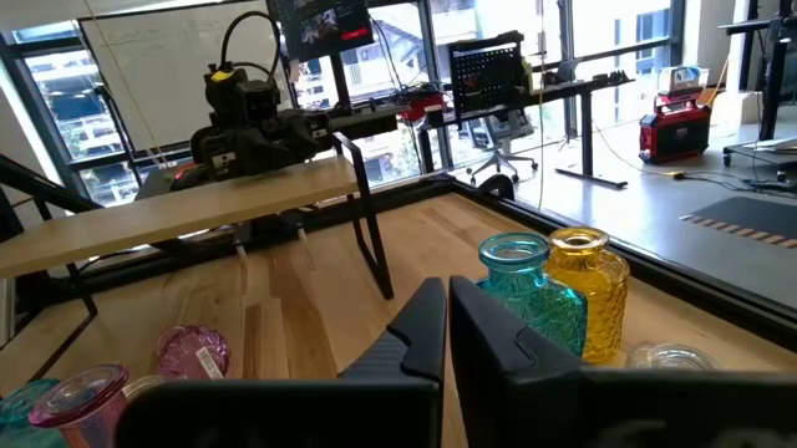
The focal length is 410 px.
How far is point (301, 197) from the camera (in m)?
0.419
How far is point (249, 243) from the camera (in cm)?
72.5
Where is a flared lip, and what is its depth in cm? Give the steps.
Pixel: (499, 242)
Opposite edges: (478, 249), (549, 249)
Apparent size = 549 - 478 = 71 px
True size ~ 4.4 cm
Distance from the camera = focal length * true size / apparent size = 410 * 4.4 / 71 = 25.4 cm
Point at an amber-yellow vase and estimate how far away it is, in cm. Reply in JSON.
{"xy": [585, 266], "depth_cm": 30.6}
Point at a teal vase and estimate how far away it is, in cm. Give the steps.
Pixel: (543, 303)
Opposite edges: (484, 241), (586, 320)
Apparent size = sqrt((586 - 484)**2 + (320 - 241)**2) = 129 px
True size ~ 8.2 cm
Distance from the camera = focal length * true size / apparent size = 410 * 8.2 / 129 = 26.1 cm
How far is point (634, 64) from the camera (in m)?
4.050
